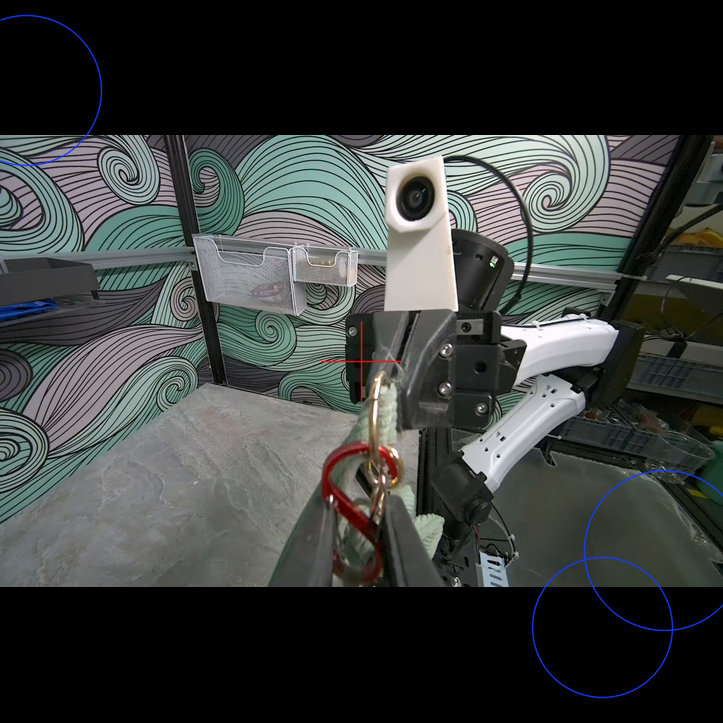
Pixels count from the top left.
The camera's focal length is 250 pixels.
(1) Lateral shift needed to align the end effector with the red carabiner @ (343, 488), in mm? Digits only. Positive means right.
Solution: -5
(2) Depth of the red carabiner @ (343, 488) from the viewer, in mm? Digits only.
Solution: 89
